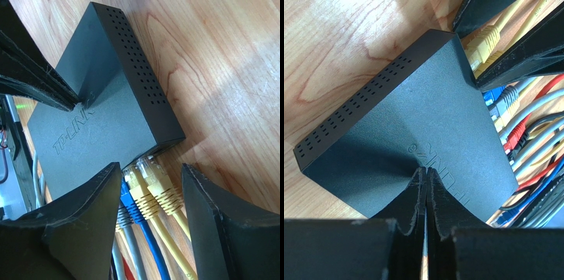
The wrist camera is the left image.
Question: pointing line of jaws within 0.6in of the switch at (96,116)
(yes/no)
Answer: No

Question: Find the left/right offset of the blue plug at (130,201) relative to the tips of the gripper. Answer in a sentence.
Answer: The horizontal offset in the image from the tool tip to the blue plug at (130,201) is 0.6in left.

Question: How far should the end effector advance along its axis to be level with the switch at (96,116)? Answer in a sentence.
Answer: In the gripper's forward direction, the gap from the tips to the switch at (96,116) measures 1.5in.

